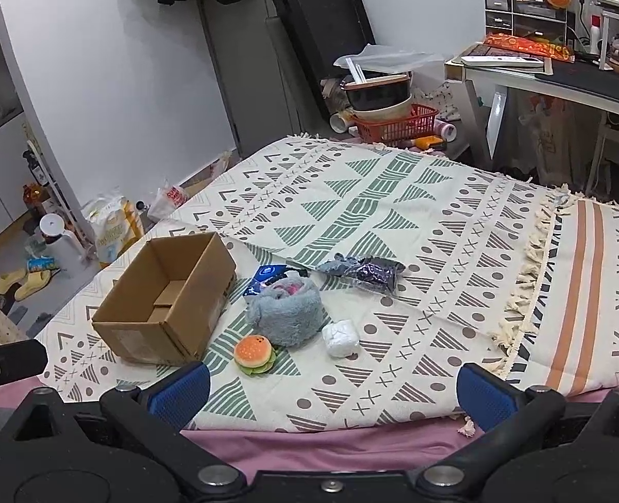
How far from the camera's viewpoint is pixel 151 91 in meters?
1.575

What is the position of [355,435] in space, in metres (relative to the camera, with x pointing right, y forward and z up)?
(0.050, 0.388, -0.202)

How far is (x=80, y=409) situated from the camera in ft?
0.250

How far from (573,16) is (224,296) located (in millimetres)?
1038

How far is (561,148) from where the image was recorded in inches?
33.03

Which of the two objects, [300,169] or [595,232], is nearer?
[595,232]

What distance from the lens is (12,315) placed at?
1452 millimetres

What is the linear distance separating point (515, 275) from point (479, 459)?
0.538 metres

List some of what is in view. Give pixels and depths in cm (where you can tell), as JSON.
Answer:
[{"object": "blue-grey plush", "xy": [288, 311], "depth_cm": 47.7}, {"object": "burger squishy", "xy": [255, 353], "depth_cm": 47.0}, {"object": "blue packet", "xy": [265, 276]}]

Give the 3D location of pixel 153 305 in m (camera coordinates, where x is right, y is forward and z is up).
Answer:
(-0.277, 0.640, -0.093)

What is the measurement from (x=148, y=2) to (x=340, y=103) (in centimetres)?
112.3

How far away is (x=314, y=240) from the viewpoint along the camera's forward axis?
26.72 inches

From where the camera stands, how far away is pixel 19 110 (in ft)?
6.374

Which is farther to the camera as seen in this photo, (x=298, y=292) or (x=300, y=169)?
(x=300, y=169)

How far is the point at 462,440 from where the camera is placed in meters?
0.359

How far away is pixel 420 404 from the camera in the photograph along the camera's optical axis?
384 mm

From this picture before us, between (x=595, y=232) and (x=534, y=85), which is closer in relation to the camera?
(x=595, y=232)

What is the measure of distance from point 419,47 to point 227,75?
1.058 meters
